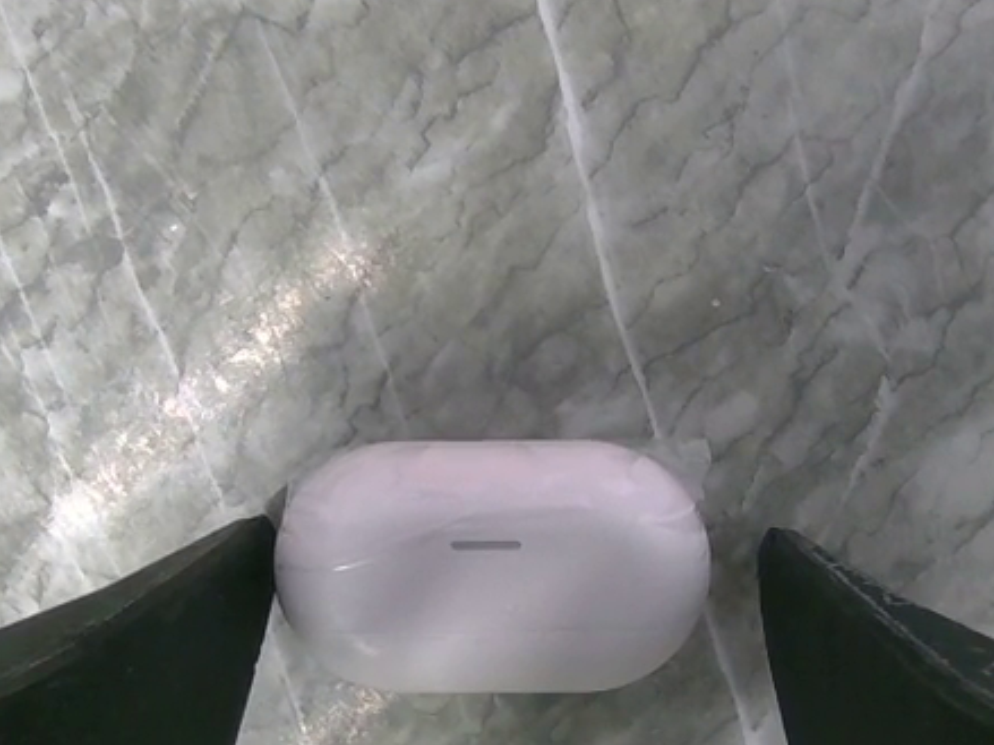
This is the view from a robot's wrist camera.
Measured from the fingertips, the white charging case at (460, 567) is 0.022 metres away.
